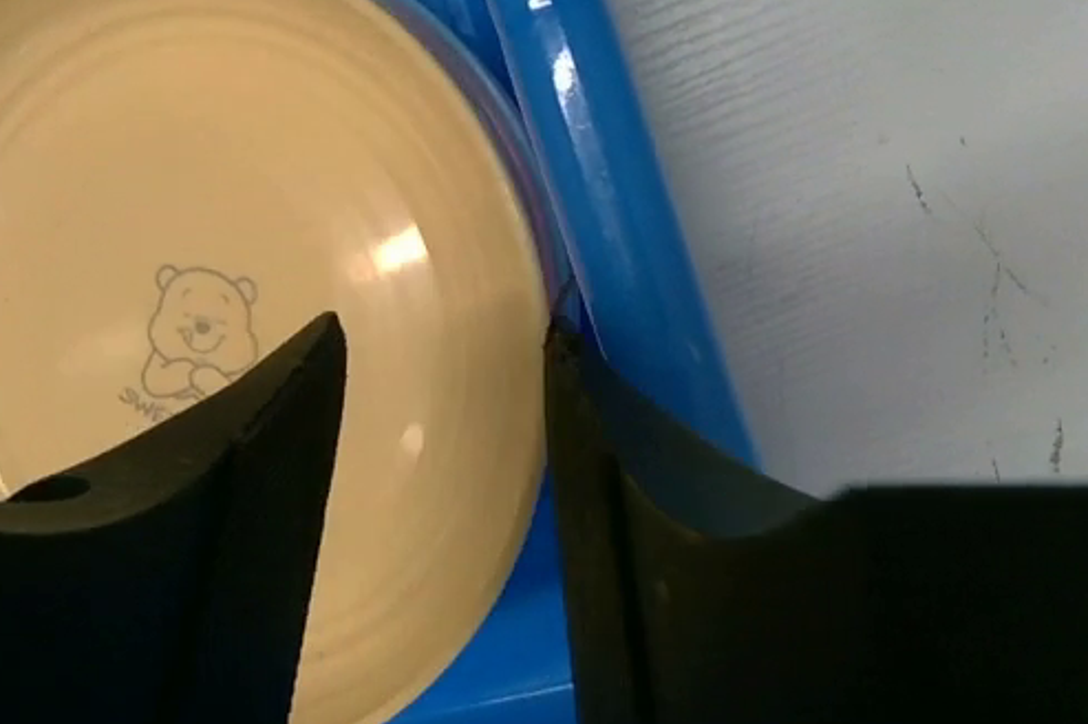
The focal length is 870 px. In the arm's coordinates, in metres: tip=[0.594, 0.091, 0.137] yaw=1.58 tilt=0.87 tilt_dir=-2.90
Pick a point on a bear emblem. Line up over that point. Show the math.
Bear emblem: at (201, 325)
Going straight down, the gripper lands at: (497, 309)
Offset right in the image: about -0.082 m
Offset up in the image: about -0.009 m
Image right, in the arm's axes = (cos(yaw), sin(yaw)) = (cos(1.58), sin(1.58)) = (-0.009, 1.000)
Image up, in the arm's axes = (-sin(yaw), cos(yaw)) = (-1.000, -0.009)
Move = offset right * image right + offset up * image up = -0.082 * (-0.009, 1.000) + (-0.009) * (-1.000, -0.009) = (0.010, -0.082) m
Goal = tip + move = (0.594, 0.091) + (0.010, -0.082) = (0.604, 0.009) m
Distance to move = sqrt(0.010^2 + (-0.082)^2) = 0.083 m
Lined up before moving (within 0.02 m)? 0.083 >= 0.02, so no
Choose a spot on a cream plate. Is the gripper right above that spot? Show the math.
Cream plate: at (157, 144)
Going straight down, the gripper lands at: (497, 309)
Offset right in the image: about -0.092 m
Offset up in the image: about 0.037 m
Image right, in the arm's axes = (cos(yaw), sin(yaw)) = (cos(1.58), sin(1.58)) = (-0.009, 1.000)
Image up, in the arm's axes = (-sin(yaw), cos(yaw)) = (-1.000, -0.009)
Move = offset right * image right + offset up * image up = -0.092 * (-0.009, 1.000) + 0.037 * (-1.000, -0.009) = (-0.036, -0.092) m
Goal = tip + move = (0.594, 0.091) + (-0.036, -0.092) = (0.558, -0.001) m
Distance to move = sqrt((-0.036)^2 + (-0.092)^2) = 0.099 m
Lined up (within 0.02 m)? 0.099 >= 0.02, so no
